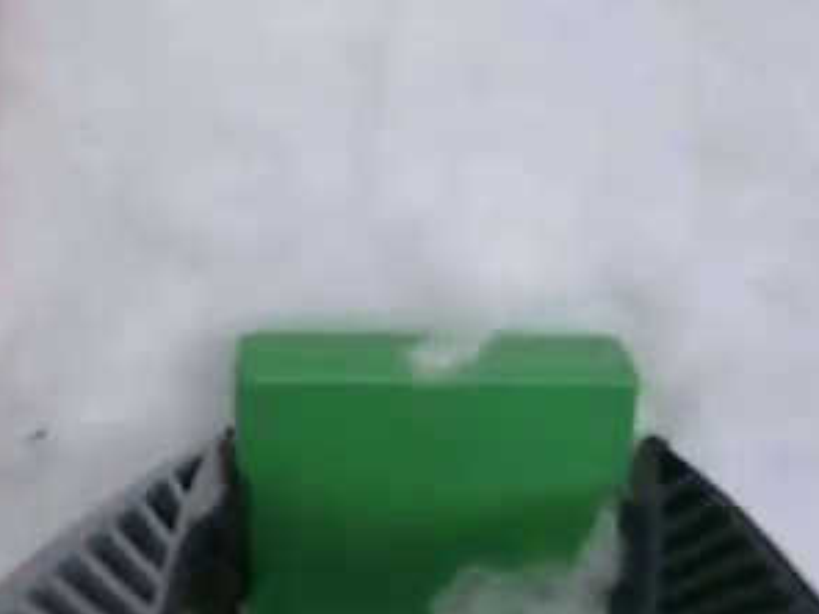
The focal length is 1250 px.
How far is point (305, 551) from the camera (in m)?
0.111
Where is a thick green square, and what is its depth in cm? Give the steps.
Position in the image: (435, 485)
Edges: (247, 510), (612, 510)
Apparent size = 612 - 247 = 365 px
Physical size ≈ 3.2 cm
Depth = focal length × physical size / apparent size = 1250 × 3.2 / 365 = 11.0 cm
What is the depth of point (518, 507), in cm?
10.9
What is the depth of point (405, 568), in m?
0.112
